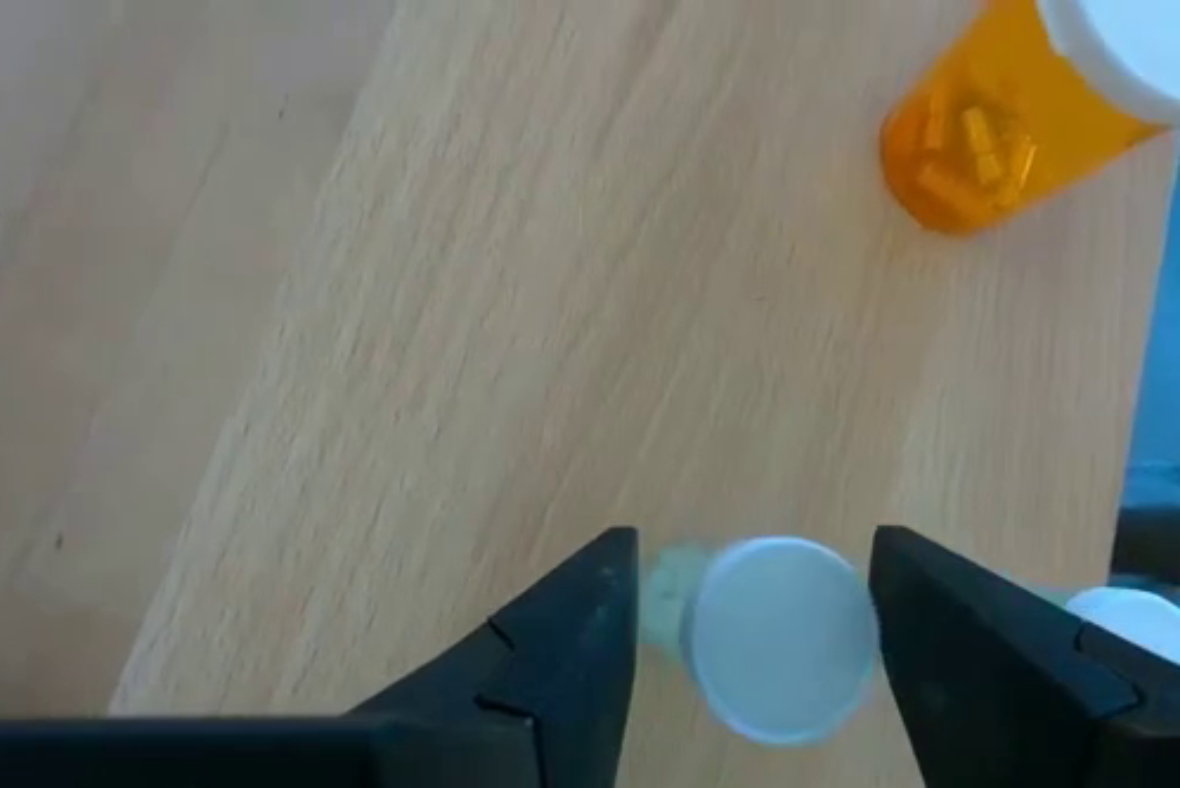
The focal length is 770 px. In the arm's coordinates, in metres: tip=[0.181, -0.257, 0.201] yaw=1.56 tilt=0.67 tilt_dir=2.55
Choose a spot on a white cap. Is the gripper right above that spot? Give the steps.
White cap: pixel (776, 637)
Spot straight below the gripper: (747, 570)
Offset right in the picture ≈ -0.003 m
Offset up in the picture ≈ -0.008 m
Picture right, in the arm's axes = (cos(yaw), sin(yaw)) = (cos(1.56), sin(1.56)) = (0.011, 1.000)
Picture up, in the arm's axes = (-sin(yaw), cos(yaw)) = (-1.000, 0.011)
Move = offset right × picture right + offset up × picture up = -0.003 × (0.011, 1.000) + (-0.008) × (-1.000, 0.011) = (0.008, -0.003) m
New position = tip + move = (0.181, -0.257) + (0.008, -0.003) = (0.189, -0.260) m
Distance to move = √(0.008² + (-0.003)²) = 0.009 m
Lined up (within 0.02 m)? 0.009 < 0.02, so yes
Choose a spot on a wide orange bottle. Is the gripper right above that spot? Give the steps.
Wide orange bottle: pixel (1048, 107)
Spot straight below the gripper: (747, 570)
Offset right in the picture ≈ 0.057 m
Offset up in the picture ≈ 0.083 m
Picture right, in the arm's axes = (cos(yaw), sin(yaw)) = (cos(1.56), sin(1.56)) = (0.011, 1.000)
Picture up, in the arm's axes = (-sin(yaw), cos(yaw)) = (-1.000, 0.011)
Move = offset right × picture right + offset up × picture up = 0.057 × (0.011, 1.000) + 0.083 × (-1.000, 0.011) = (-0.082, 0.058) m
New position = tip + move = (0.181, -0.257) + (-0.082, 0.058) = (0.099, -0.199) m
Distance to move = √((-0.082)² + 0.058²) = 0.100 m
Lined up (within 0.02 m)? 0.100 ≥ 0.02, so no
